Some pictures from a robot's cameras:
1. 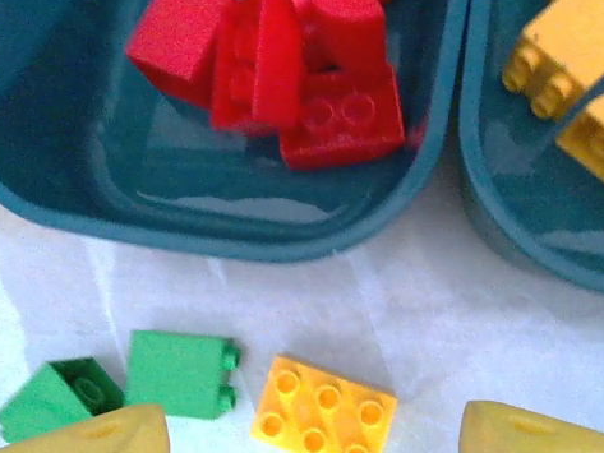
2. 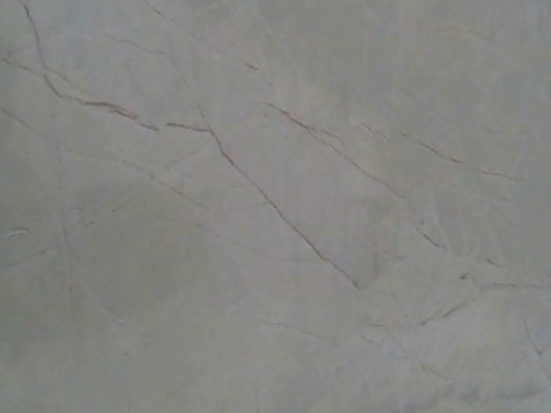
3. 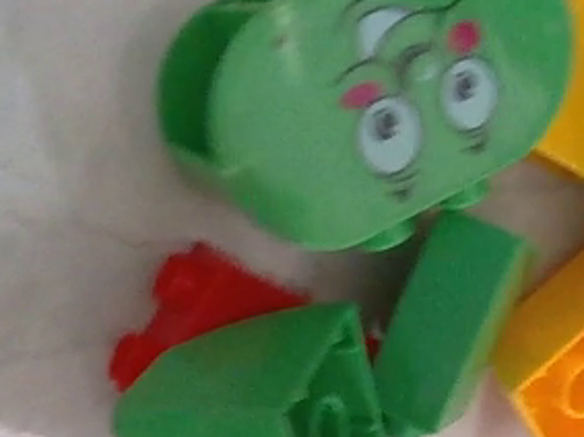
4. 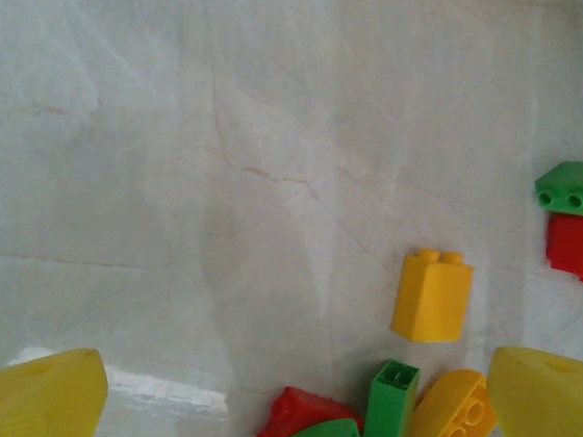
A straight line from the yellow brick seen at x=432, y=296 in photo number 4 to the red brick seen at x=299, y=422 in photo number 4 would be 8.2 centimeters long.
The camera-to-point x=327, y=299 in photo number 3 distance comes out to 16.1 centimeters.
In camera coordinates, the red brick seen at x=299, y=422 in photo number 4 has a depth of 16.7 centimeters.
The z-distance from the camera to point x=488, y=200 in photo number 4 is 21.8 centimeters.
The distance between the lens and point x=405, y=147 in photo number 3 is 12.3 centimeters.
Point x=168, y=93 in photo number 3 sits 13.8 centimeters from the camera.
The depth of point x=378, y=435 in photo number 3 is 13.9 centimeters.
